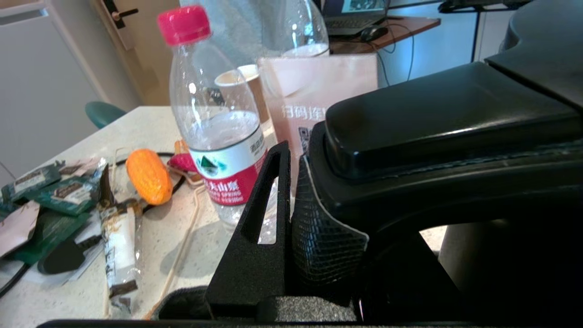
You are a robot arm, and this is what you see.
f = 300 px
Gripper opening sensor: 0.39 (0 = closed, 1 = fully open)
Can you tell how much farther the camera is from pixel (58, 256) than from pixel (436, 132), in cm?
roughly 23.6 cm

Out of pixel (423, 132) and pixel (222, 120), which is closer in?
pixel (423, 132)

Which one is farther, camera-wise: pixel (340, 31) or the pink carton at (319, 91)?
pixel (340, 31)

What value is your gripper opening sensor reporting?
It reads 0.39.

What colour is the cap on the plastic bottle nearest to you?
The cap is pinkish red.

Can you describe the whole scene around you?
A black mechanical part fills much of the right side of the view, in front of a pale table. On the table are clear bottles, a paper cup, a light pink package, an orange object and some packets on the left. Behind it are a door with a dark handle and a wooden desk with a laptop and a mouse.

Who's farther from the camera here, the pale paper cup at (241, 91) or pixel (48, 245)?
pixel (48, 245)

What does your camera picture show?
It shows a cluttered light-coloured table with plastic bottles, wrapped packets and other small items, partly blocked by a black gripper.

